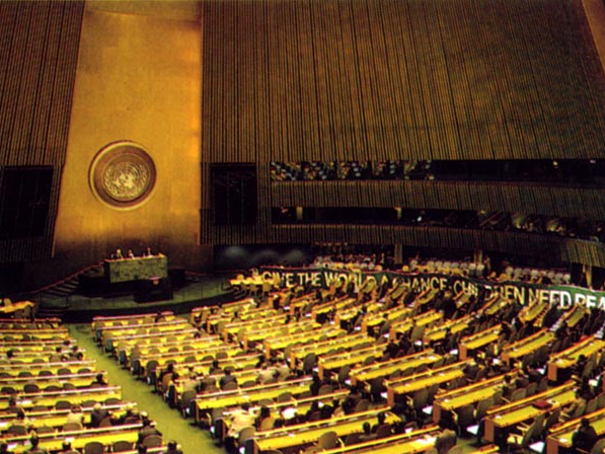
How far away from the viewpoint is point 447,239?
28438 mm

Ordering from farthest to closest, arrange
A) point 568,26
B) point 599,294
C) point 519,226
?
point 519,226 > point 568,26 > point 599,294

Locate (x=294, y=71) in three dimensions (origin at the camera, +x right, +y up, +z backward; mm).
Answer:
(-330, 6334, -28188)

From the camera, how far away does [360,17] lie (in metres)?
28.4

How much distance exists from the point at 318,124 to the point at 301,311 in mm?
9716

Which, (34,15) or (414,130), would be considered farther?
(414,130)

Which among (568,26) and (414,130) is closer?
(568,26)

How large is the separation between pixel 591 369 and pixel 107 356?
39.3 ft

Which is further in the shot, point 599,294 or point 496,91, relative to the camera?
point 496,91

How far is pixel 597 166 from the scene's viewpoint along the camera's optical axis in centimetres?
2392

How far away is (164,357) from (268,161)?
1305 cm

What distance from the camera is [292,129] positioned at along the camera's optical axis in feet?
92.3

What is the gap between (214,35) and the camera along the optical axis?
2775 cm

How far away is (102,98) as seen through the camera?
27.7 m

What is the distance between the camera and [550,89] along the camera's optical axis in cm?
2416

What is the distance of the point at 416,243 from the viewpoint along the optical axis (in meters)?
29.1

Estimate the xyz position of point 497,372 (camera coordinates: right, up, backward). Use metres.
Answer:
(4.04, -3.02, -14.36)

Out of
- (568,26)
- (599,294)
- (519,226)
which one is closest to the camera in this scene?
(599,294)

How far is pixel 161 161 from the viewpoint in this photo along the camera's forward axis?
29328 mm

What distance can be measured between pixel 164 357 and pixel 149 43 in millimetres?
16254

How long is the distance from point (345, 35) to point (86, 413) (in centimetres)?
2043

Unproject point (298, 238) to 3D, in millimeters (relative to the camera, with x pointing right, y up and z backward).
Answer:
(-170, -489, -29047)

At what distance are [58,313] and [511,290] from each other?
48.2 ft
